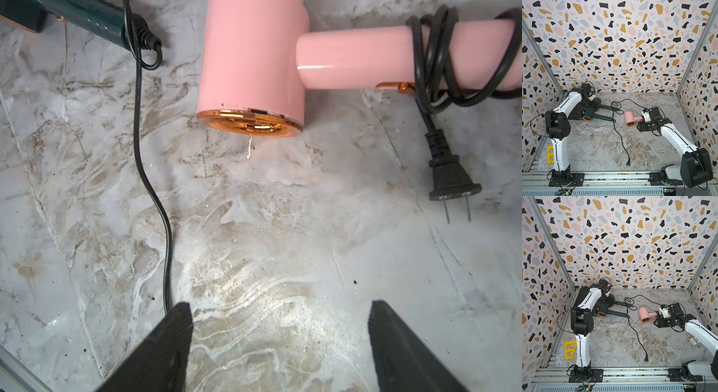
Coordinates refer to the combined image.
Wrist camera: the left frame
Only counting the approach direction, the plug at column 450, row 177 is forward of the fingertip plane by 8.2 centimetres.
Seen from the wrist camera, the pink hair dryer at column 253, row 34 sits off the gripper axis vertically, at 8.7 centimetres up.
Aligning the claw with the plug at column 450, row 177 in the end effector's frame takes 10.6 centimetres to the right and 1.1 centimetres up.
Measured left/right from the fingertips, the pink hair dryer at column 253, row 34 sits 1.8 centimetres to the left.
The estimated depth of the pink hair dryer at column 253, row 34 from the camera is 15.1 centimetres.
